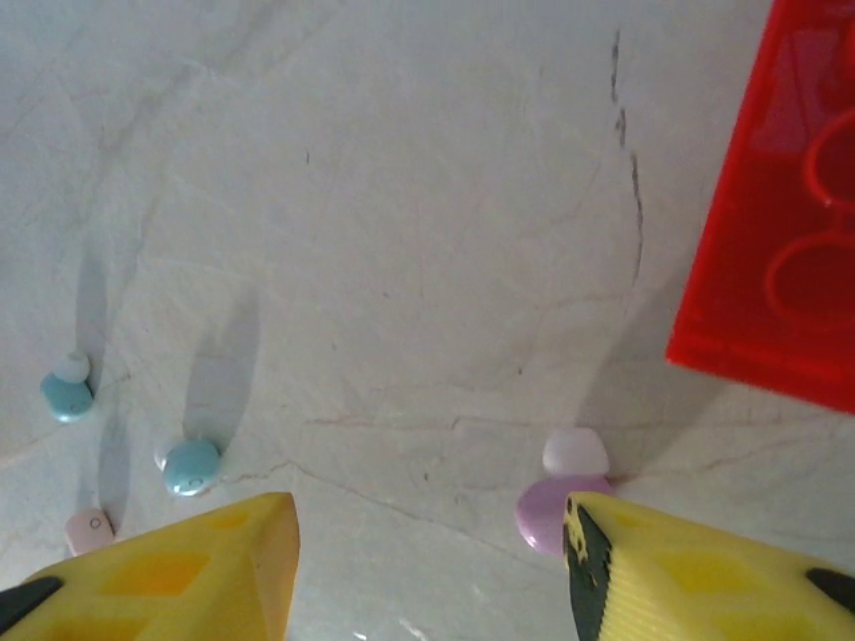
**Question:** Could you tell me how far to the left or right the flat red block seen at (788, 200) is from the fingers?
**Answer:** right 1.9in

